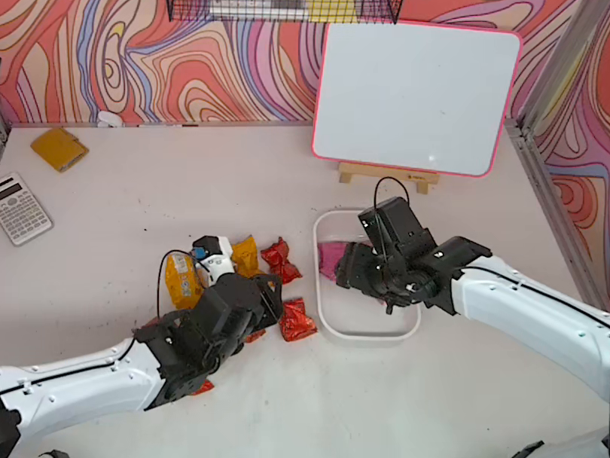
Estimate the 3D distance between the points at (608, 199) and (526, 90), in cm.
30.9
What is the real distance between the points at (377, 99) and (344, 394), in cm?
51.8
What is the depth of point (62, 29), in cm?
108.2
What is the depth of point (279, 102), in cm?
122.2
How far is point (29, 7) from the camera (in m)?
1.04
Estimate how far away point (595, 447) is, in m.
0.52
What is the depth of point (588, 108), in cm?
105.6
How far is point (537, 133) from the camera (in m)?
1.25
